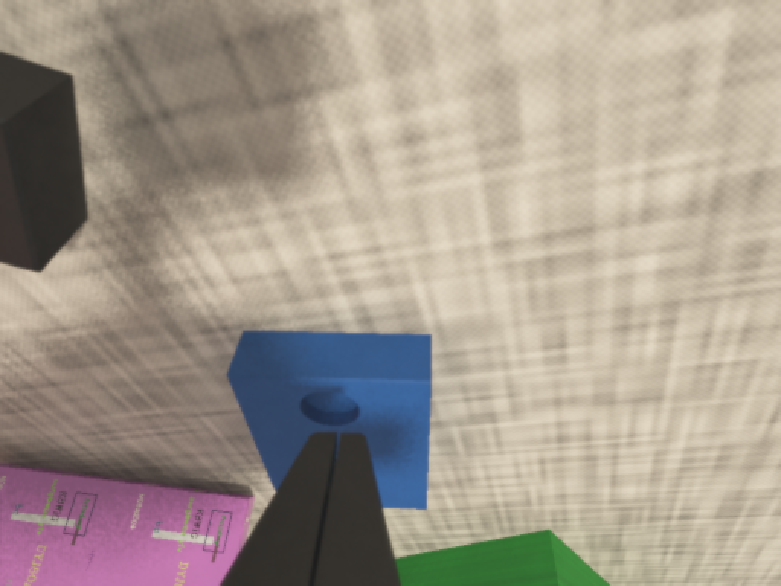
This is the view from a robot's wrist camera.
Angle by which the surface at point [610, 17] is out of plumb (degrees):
90
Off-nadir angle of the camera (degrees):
43
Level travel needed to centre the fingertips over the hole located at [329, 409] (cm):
2.1
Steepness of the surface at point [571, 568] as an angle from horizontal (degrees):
90
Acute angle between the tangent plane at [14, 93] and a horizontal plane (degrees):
90
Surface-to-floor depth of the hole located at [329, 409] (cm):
0.4
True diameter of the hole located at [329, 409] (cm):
1.7
